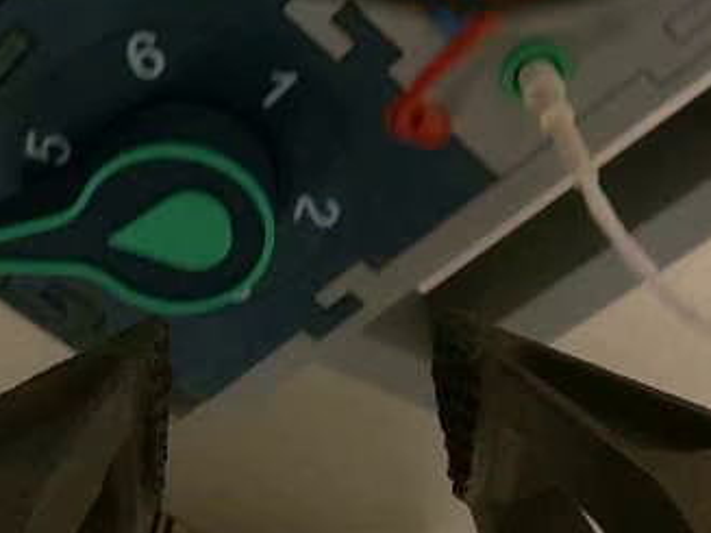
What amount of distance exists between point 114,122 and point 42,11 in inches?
1.11

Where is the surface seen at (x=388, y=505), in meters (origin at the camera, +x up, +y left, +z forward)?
(-0.101, -0.012, 0.409)

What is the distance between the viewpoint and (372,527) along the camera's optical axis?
419 millimetres

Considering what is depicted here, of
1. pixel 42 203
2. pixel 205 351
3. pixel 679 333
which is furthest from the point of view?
pixel 679 333

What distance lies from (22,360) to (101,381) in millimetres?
264

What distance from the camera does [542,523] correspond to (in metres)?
0.119

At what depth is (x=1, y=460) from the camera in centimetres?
8.5

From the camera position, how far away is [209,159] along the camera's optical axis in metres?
0.178

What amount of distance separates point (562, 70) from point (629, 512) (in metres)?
0.122

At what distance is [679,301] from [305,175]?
18.1 cm

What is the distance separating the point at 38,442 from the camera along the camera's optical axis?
8.9cm

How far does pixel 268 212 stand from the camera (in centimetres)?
18.6

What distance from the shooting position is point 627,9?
186 mm

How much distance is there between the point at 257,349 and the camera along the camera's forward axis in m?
0.237

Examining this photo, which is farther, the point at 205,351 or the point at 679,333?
the point at 679,333

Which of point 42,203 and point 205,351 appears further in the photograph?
point 205,351

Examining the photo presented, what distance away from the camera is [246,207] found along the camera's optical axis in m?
0.185

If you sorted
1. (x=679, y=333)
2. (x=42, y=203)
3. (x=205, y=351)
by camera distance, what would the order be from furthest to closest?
1. (x=679, y=333)
2. (x=205, y=351)
3. (x=42, y=203)

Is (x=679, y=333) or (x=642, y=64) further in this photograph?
(x=679, y=333)

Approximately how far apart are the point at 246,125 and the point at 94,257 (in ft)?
0.141

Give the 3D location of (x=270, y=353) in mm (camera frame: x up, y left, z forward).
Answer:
(-22, 22, 238)

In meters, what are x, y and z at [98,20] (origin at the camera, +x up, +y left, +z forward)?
(0.050, 0.052, 0.180)

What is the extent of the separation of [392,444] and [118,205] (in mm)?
226
